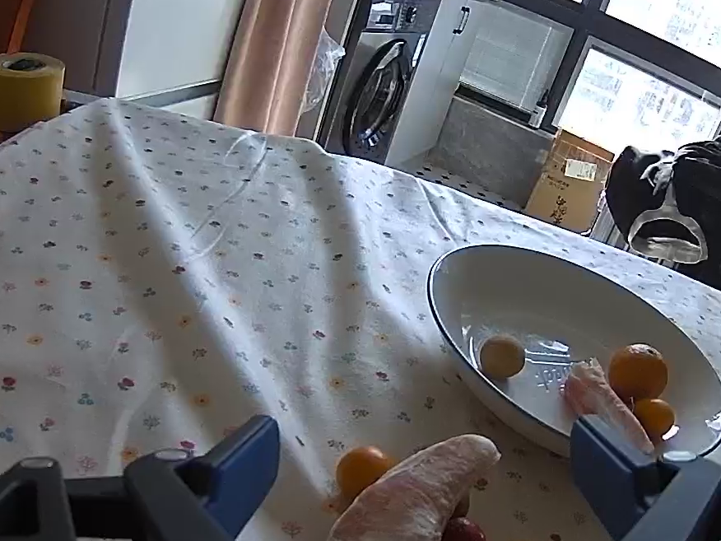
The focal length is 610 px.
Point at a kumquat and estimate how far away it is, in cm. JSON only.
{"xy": [363, 468], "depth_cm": 24.3}
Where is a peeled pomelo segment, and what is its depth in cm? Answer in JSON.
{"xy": [401, 516], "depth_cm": 20.9}
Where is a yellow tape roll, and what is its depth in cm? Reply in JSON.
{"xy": [20, 90], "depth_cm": 40.3}
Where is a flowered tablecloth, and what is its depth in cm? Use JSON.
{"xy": [89, 267], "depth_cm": 31.0}
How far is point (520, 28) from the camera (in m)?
2.754
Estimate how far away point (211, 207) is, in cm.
41.9
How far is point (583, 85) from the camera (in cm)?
277.7
